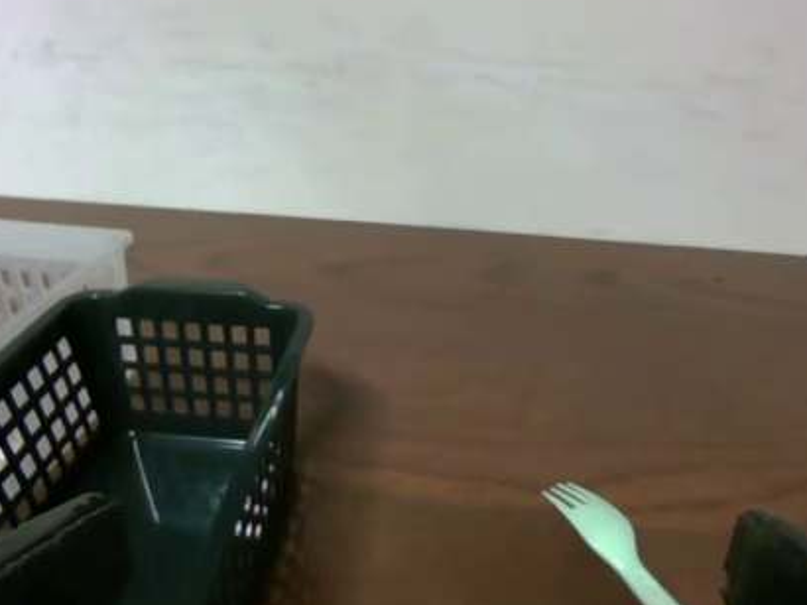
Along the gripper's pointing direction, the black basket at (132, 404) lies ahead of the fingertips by 22.3 cm.
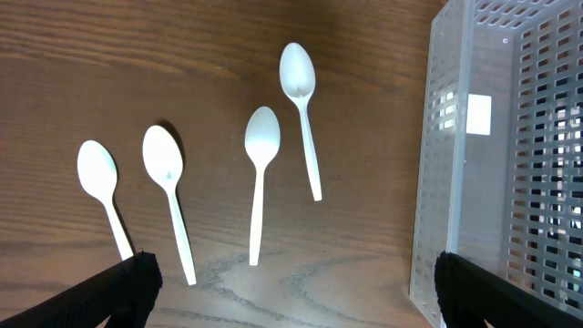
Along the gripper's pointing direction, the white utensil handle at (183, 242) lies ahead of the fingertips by 17.1 cm.
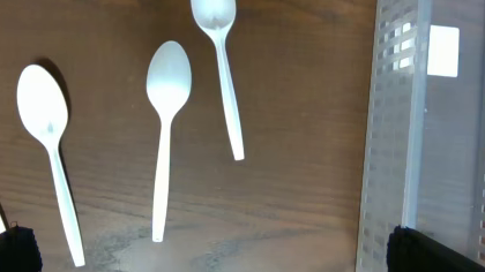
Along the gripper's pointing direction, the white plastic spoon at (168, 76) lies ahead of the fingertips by 22.7 cm.
